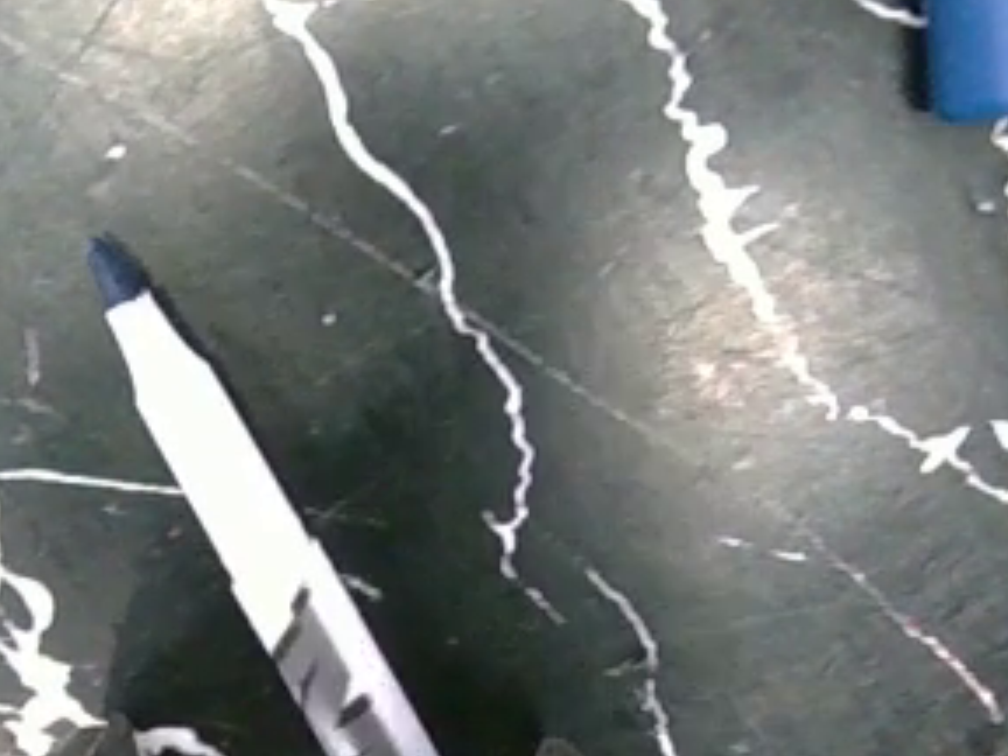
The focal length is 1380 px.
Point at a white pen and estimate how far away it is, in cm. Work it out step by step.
Position in the image: (295, 600)
Opposite edges: (298, 702), (380, 654)
Size in pixels = sqrt((380 - 298)^2 + (702 - 654)^2) = 95 px
Physical size: about 1.0 cm
Distance = focal length * physical size / size in pixels = 1380 * 1.0 / 95 = 14.5 cm
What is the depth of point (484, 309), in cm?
13.4
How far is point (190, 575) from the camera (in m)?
0.144
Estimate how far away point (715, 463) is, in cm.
13.8
